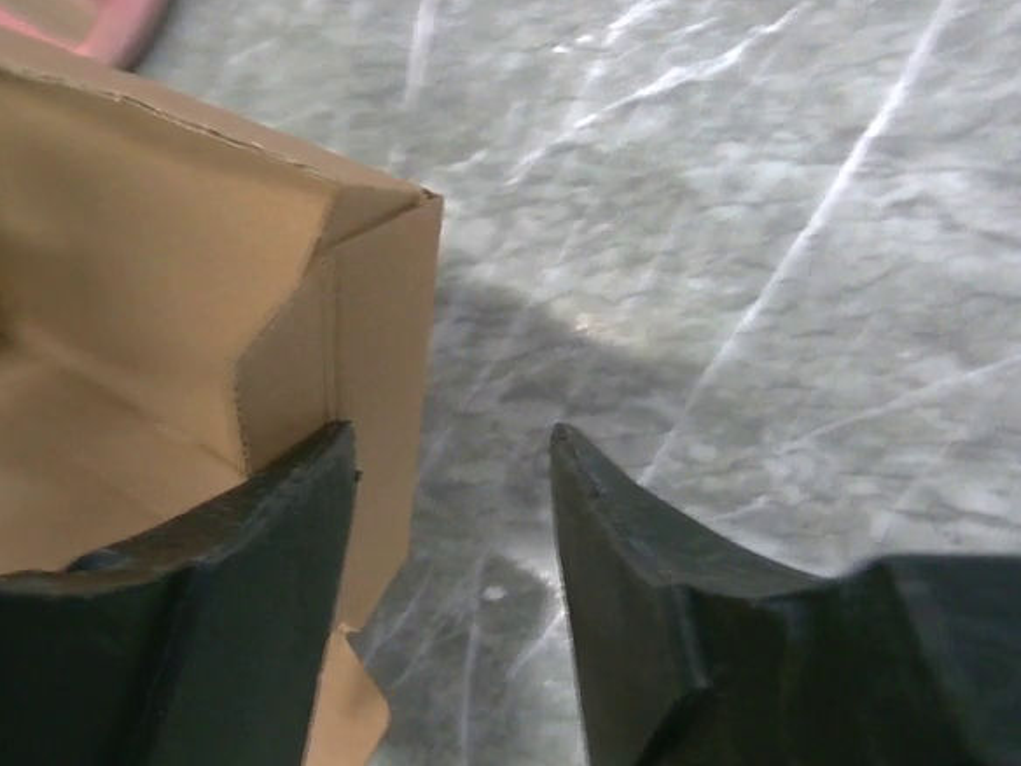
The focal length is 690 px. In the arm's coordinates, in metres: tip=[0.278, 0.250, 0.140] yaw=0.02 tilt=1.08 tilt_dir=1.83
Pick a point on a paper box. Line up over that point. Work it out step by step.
Paper box: pixel (128, 327)
Where the gripper would land: (598, 451)
Offset right in the image ≈ -0.138 m
Offset up in the image ≈ 0.041 m
Image right, in the arm's axes = (cos(yaw), sin(yaw)) = (cos(0.02), sin(0.02)) = (1.000, 0.020)
Image up, in the arm's axes = (-sin(yaw), cos(yaw)) = (-0.020, 1.000)
Move = offset right × image right + offset up × image up = -0.138 × (1.000, 0.020) + 0.041 × (-0.020, 1.000) = (-0.139, 0.038) m
New position = tip + move = (0.278, 0.250) + (-0.139, 0.038) = (0.139, 0.288) m
Length of the move = √((-0.139)² + 0.038²) = 0.144 m
Already lined up (within 0.02 m)? 0.144 ≥ 0.02, so no
